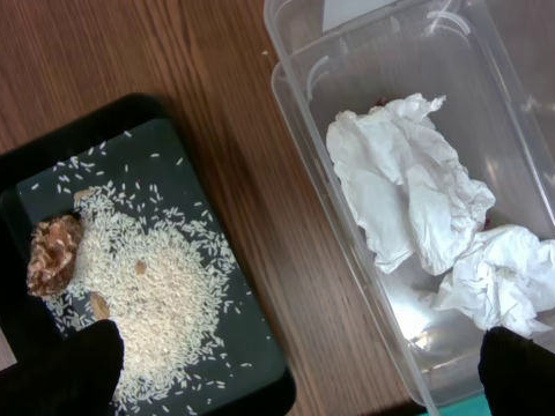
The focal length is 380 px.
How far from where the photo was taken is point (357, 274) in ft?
1.06

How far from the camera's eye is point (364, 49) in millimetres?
313

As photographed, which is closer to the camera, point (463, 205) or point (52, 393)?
point (52, 393)

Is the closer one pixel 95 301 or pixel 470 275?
pixel 470 275

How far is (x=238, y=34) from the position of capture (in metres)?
0.32

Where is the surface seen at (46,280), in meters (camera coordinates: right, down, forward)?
(-0.185, 0.058, 0.314)

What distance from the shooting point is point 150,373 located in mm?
331

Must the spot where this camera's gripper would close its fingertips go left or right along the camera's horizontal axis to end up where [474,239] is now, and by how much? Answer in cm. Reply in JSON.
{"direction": "right", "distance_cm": 14.4}

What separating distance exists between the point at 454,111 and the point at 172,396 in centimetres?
34.8

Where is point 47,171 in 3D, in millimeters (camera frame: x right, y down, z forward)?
(-194, -31, 332)

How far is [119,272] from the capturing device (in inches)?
12.96

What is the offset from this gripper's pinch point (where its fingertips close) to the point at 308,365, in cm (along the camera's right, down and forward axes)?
(2.1, 10.4, 23.2)

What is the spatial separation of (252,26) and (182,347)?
282mm

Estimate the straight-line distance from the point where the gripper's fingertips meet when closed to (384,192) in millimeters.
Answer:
204

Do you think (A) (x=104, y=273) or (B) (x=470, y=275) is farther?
(A) (x=104, y=273)

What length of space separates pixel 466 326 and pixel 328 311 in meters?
0.12

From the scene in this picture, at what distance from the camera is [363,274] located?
12.62 inches

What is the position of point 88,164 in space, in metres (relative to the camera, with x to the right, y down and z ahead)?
(-0.160, -0.037, 0.329)

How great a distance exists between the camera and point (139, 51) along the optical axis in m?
0.33

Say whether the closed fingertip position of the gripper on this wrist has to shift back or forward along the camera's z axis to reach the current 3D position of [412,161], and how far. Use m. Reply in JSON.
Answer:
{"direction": "forward", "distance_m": 0.152}

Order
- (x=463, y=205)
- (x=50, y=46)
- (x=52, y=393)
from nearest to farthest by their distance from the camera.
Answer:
1. (x=52, y=393)
2. (x=463, y=205)
3. (x=50, y=46)

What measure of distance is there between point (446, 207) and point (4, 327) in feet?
1.12

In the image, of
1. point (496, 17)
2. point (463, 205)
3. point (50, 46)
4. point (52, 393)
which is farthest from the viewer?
point (50, 46)

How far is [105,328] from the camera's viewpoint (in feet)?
0.30

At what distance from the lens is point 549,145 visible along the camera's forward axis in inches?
11.85

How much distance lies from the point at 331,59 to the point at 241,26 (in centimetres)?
8.2

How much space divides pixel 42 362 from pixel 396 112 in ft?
0.75
